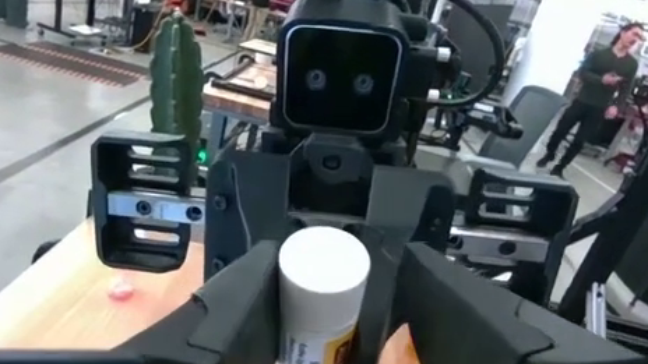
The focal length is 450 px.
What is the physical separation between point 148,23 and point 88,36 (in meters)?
0.727

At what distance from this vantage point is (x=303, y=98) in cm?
18.2

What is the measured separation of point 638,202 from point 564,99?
69.18 inches

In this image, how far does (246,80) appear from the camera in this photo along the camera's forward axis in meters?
2.099

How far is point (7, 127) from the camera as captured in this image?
2870 millimetres

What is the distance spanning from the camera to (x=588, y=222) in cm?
71.4

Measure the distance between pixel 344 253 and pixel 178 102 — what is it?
0.529 m

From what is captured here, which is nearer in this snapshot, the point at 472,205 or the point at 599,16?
the point at 472,205

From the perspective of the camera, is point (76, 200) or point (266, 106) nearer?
point (266, 106)

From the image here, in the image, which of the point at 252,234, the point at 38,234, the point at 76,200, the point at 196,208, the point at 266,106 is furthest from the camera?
the point at 76,200

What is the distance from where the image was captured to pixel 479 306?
0.073 m

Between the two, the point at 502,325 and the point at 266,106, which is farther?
the point at 266,106

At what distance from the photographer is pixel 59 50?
4.814m

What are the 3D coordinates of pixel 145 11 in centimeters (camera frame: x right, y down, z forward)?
(-219.9, -210.2, 548.8)

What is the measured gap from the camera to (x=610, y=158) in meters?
5.475

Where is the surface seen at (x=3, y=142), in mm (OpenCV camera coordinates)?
(-1962, -240, 2674)

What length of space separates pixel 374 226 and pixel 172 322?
10.9 cm

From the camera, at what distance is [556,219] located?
189 mm

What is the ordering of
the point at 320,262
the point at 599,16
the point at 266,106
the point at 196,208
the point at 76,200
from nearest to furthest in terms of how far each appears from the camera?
the point at 320,262 < the point at 196,208 < the point at 266,106 < the point at 76,200 < the point at 599,16

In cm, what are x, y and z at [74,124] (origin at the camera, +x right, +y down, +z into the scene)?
(-180.2, -41.4, 318.8)

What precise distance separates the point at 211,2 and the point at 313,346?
544.1cm

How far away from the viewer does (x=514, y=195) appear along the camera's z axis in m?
0.185
